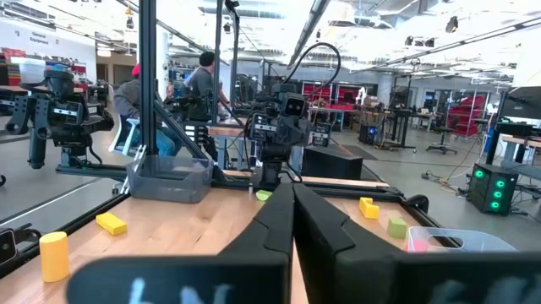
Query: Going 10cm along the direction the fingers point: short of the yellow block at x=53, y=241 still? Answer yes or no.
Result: Yes
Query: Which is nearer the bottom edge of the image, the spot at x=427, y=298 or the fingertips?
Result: The spot at x=427, y=298
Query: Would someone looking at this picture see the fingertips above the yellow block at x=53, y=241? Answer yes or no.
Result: Yes
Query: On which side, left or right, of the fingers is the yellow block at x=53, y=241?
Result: left
